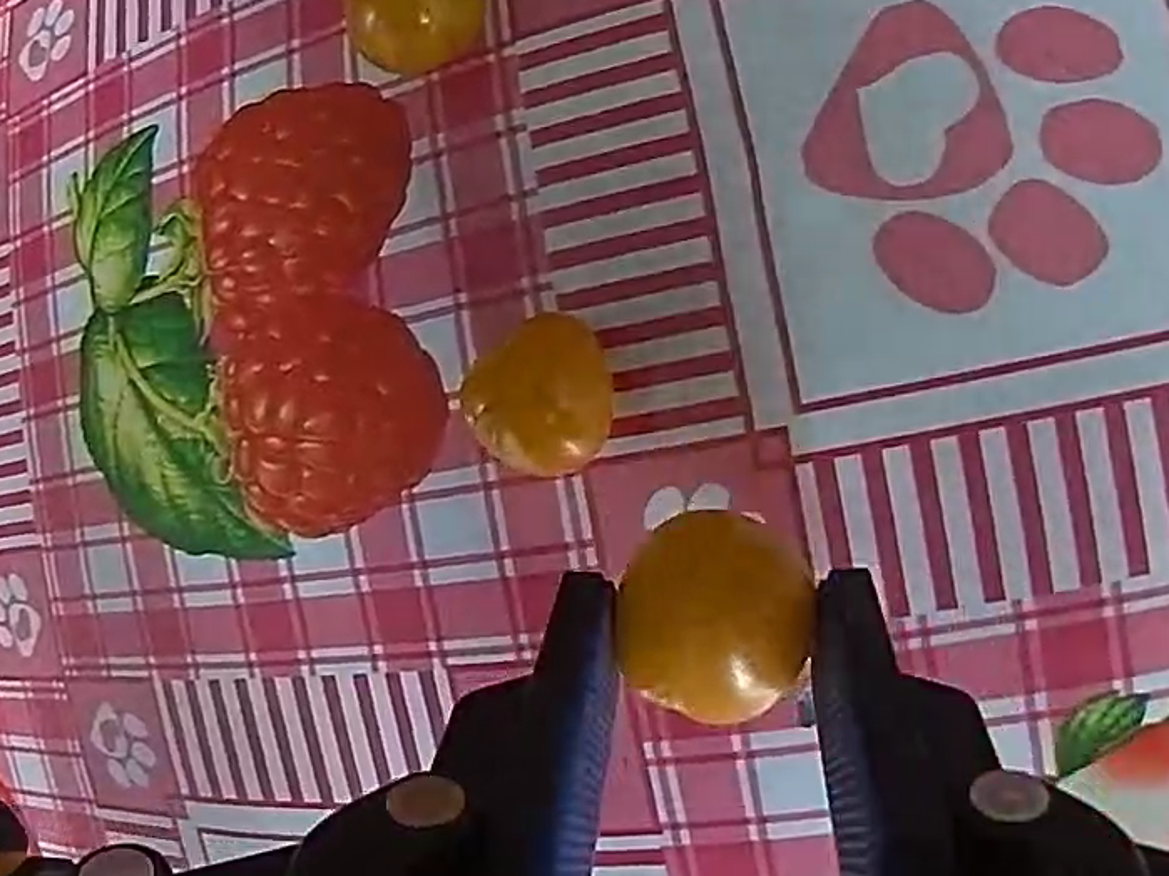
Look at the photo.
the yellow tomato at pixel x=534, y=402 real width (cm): 2
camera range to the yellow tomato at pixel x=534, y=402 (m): 0.13
